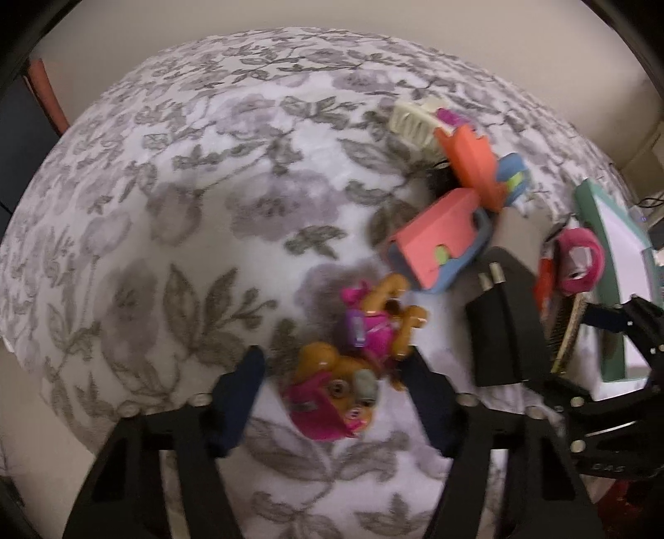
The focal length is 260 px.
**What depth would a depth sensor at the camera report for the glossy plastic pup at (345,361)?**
~0.102m

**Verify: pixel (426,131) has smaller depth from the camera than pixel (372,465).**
No

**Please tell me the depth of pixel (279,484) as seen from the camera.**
~0.102m

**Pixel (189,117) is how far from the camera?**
~0.189m

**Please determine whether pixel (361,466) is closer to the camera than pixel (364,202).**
Yes

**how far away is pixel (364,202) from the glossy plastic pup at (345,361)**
~0.103m

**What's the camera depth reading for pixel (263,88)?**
~0.201m

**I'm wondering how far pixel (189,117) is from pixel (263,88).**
~0.083m

